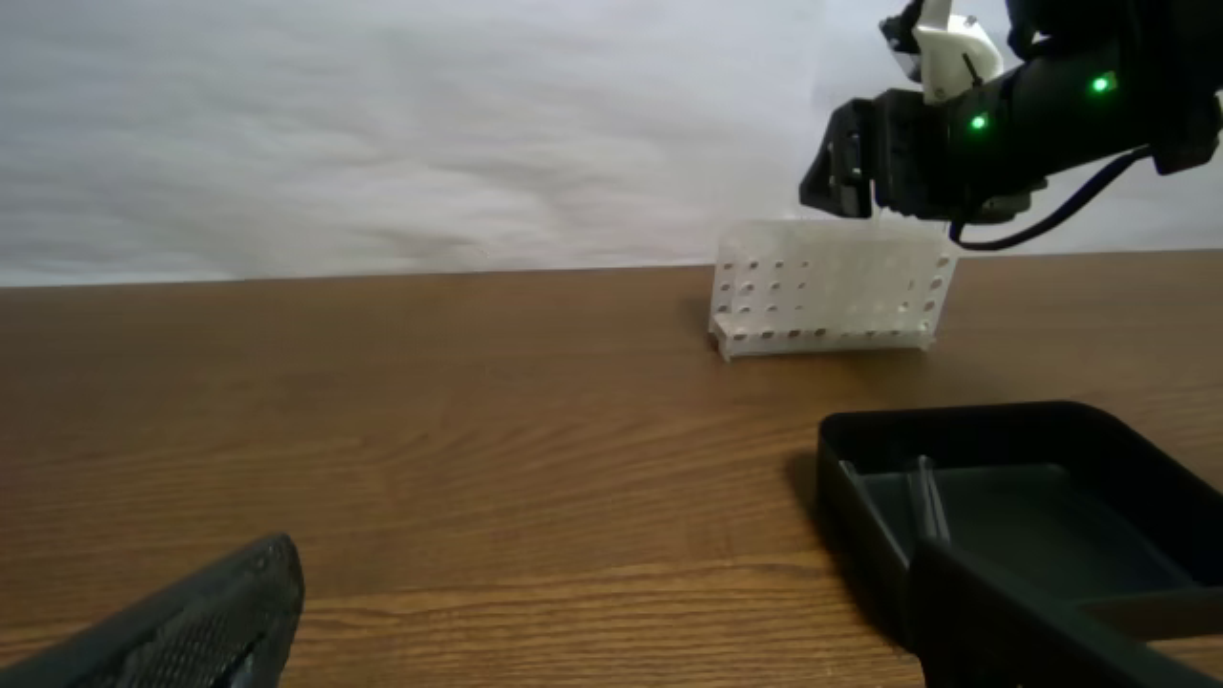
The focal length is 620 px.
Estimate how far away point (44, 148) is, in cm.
52.5
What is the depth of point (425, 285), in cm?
59.5
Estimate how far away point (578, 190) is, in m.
0.60
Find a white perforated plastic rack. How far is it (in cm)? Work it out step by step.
Location: (830, 285)
Edges: (713, 291), (950, 278)
Size in the image = √((950 − 713)² + (291 − 278)²) = 237 px
True size ≈ 18.8 cm
Distance from the camera = focal length × true size ÷ size in the image = 620 × 18.8 ÷ 237 = 49.2 cm
